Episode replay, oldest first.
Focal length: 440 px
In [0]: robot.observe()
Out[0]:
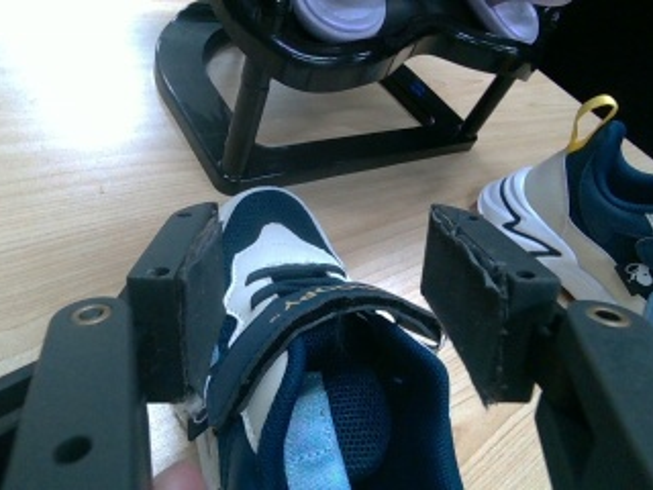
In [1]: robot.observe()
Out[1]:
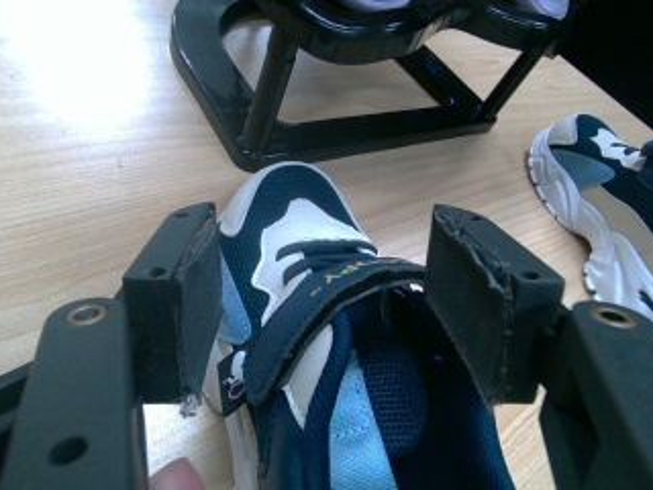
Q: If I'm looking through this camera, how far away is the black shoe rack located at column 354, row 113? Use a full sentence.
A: The camera's distance to the black shoe rack located at column 354, row 113 comes out to 0.365 meters.
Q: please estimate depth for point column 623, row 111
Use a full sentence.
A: Point column 623, row 111 lies at roughly 0.586 meters from the camera.
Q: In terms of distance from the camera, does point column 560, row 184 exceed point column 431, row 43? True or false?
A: False.
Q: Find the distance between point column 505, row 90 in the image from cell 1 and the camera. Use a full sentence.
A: The camera's distance to point column 505, row 90 in the image from cell 1 comes out to 0.396 meters.
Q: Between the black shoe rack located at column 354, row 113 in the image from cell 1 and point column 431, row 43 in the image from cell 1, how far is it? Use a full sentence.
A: Between point column 431, row 43 in the image from cell 1 and the black shoe rack located at column 354, row 113 in the image from cell 1, the distance is 0.204 meters.
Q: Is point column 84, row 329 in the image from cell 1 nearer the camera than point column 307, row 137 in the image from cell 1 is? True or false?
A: True.
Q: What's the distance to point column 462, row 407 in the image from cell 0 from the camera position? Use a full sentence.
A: From where the picture was taken, point column 462, row 407 in the image from cell 0 is about 0.249 meters away.
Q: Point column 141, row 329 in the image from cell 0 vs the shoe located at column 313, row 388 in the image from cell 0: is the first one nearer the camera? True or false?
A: True.
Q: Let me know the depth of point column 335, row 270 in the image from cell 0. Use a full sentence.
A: Seen from the camera, point column 335, row 270 in the image from cell 0 lies at a depth of 0.199 meters.
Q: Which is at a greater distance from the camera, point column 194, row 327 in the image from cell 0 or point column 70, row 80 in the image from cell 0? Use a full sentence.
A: Measured from the camera, the farther of point column 194, row 327 in the image from cell 0 and point column 70, row 80 in the image from cell 0 is point column 70, row 80 in the image from cell 0.
